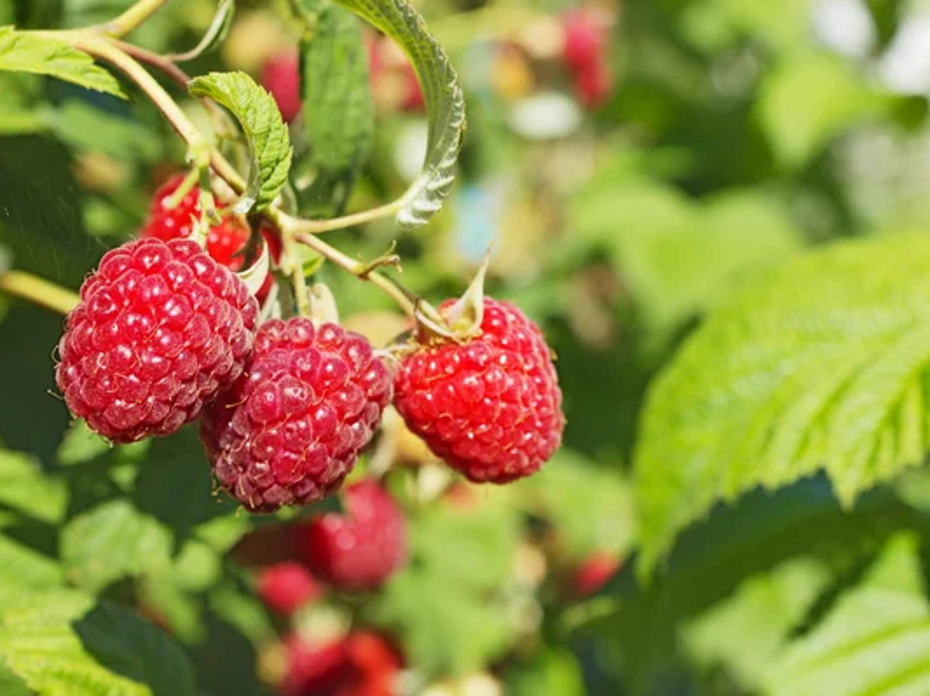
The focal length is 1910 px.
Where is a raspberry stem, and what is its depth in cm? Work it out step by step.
Pixel: (369, 272)
Edges: (295, 232), (437, 313)
Span in pixels = sqrt((437 - 295)^2 + (313 - 232)^2) = 163 px
Real span: about 1.8 cm
Depth = focal length * real span / span in pixels = 1910 * 1.8 / 163 = 21.1 cm
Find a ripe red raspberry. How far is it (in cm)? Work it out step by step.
Pixel: (154, 339)
Edges: (84, 417), (218, 266)
Span in pixels = sqrt((218 - 84)^2 + (417 - 266)^2) = 202 px
Real span: about 2.0 cm
Depth = focal length * real span / span in pixels = 1910 * 2.0 / 202 = 18.9 cm
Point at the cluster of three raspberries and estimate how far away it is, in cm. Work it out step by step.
Pixel: (290, 377)
Edges: (63, 335), (562, 426)
Span in pixels = sqrt((562 - 63)^2 + (426 - 335)^2) = 507 px
Real span: about 5.3 cm
Depth = focal length * real span / span in pixels = 1910 * 5.3 / 507 = 20.0 cm
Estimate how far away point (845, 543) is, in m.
0.301
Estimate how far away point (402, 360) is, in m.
0.219
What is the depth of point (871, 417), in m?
0.267
